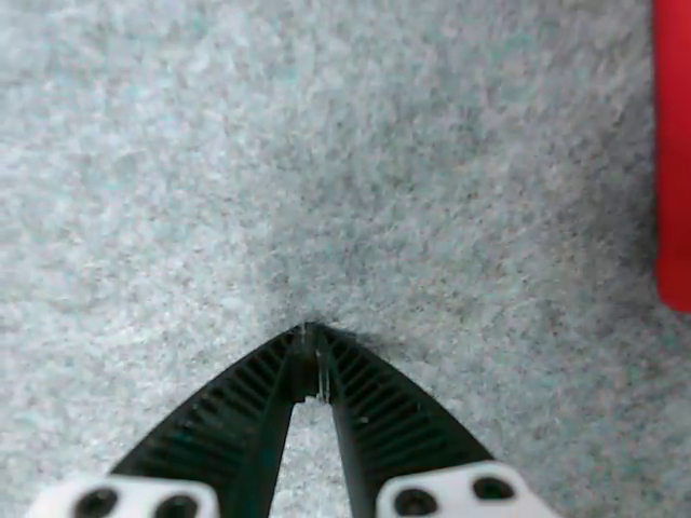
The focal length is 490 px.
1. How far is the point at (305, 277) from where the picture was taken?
About 0.115m.
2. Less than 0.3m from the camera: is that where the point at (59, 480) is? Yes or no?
Yes.
